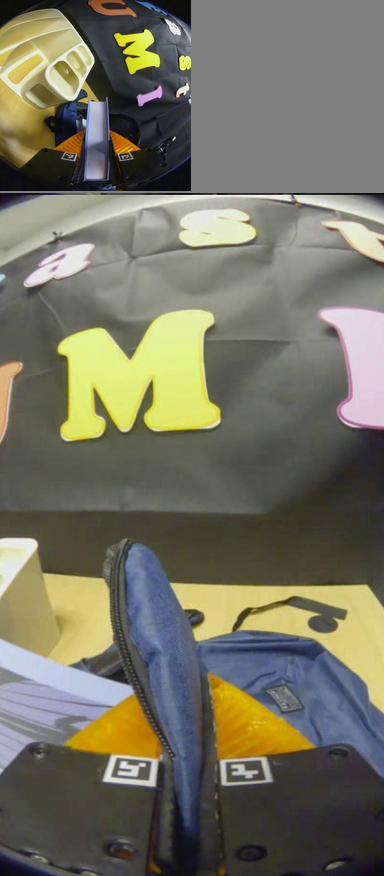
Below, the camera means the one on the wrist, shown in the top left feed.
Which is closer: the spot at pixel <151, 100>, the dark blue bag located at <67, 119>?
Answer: Looks like the dark blue bag located at <67, 119>.
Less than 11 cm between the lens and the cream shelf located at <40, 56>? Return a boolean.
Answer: False
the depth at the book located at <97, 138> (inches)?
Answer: Around 4.3 in.
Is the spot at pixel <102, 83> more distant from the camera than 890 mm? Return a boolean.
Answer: False
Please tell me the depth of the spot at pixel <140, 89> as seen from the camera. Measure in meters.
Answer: 0.622 m, roughly.
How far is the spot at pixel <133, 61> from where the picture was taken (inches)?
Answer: 19.0 in.
